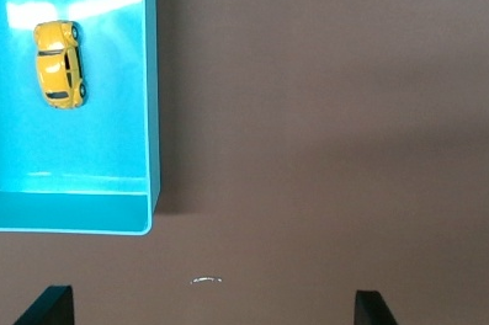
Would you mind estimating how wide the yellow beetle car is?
Roughly 4.8cm.
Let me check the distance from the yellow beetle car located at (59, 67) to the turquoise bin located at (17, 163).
It comes to 15.4cm.
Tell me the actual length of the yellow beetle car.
It's about 10.2cm long.
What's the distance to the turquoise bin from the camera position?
It's about 61.9cm away.
